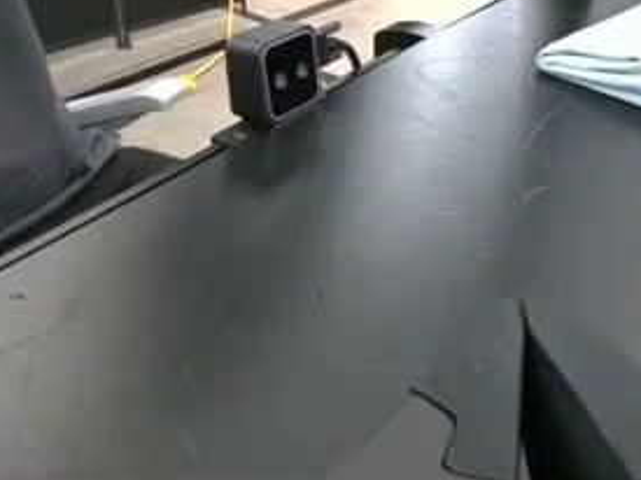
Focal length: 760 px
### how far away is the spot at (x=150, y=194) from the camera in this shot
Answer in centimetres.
37.2

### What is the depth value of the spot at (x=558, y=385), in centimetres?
7.4

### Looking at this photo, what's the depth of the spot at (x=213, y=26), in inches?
106.7

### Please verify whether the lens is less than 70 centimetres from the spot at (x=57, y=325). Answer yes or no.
yes

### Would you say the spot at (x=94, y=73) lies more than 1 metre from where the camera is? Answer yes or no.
yes

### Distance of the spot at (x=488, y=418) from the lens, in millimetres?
67

